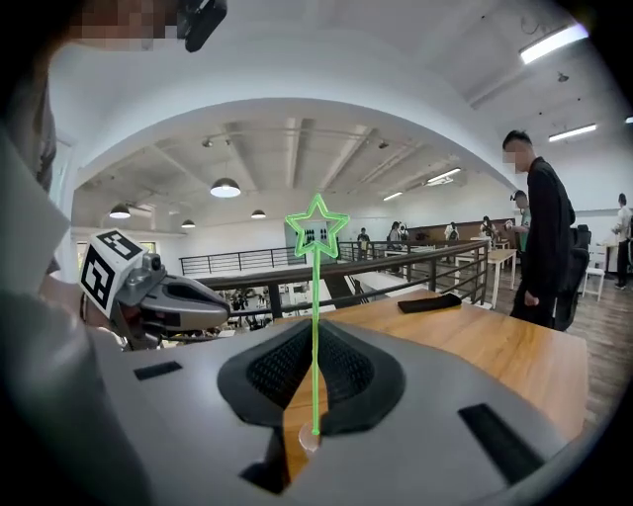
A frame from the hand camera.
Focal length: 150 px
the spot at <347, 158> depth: 3.69 metres
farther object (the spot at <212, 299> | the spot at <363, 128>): the spot at <363, 128>
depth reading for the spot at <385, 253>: 3.85 metres
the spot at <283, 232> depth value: 6.39 metres
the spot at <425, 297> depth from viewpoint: 0.76 metres
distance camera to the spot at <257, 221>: 6.11 metres
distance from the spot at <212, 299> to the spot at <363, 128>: 3.84 metres
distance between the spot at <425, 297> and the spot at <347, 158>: 4.05 metres
